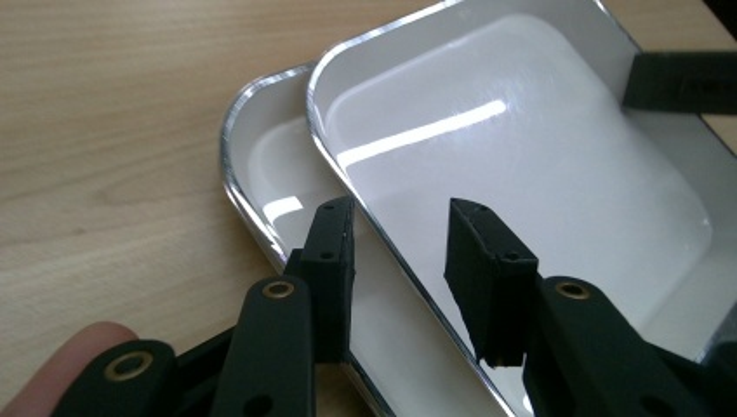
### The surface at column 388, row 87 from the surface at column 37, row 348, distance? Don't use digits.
One hundred thirty-six millimetres.

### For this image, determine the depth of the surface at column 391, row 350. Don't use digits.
One hundred eighteen millimetres.

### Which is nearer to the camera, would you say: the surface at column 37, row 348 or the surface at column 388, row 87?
The surface at column 37, row 348.

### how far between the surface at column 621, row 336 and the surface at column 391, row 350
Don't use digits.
Seventy-three millimetres.

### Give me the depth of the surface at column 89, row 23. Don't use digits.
One hundred twenty-eight millimetres.

